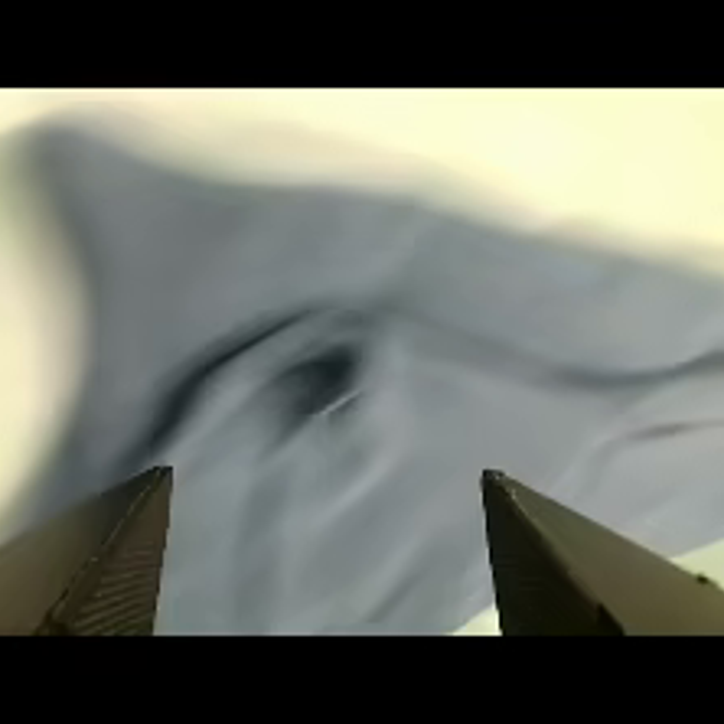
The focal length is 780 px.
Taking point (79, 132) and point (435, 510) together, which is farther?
point (435, 510)

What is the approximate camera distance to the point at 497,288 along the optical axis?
0.978ft

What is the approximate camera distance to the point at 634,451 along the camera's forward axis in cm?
40.0

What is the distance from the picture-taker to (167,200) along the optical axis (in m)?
0.206

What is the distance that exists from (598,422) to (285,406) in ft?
0.590

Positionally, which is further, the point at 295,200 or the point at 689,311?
the point at 689,311

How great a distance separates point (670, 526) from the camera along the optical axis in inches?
17.90

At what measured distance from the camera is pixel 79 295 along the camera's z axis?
0.200 metres

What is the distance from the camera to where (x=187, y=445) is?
235 mm

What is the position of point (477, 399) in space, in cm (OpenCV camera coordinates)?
(4.6, 1.5, 31.2)

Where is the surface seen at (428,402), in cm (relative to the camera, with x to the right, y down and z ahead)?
(2.5, 1.5, 29.5)

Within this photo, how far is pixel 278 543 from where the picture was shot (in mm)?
273

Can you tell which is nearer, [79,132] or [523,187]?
[79,132]

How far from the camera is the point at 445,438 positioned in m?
0.308

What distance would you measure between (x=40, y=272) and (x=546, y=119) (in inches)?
7.27

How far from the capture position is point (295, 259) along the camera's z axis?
9.35 inches

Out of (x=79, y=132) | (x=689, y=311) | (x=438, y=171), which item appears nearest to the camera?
(x=79, y=132)

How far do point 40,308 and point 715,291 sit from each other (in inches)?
12.89

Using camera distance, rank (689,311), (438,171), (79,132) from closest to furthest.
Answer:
(79,132)
(438,171)
(689,311)

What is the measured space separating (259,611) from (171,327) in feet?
0.384

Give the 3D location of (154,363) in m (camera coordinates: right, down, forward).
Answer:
(-0.058, 0.000, 0.220)

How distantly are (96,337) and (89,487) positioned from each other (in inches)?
1.77

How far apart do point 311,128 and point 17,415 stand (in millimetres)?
113
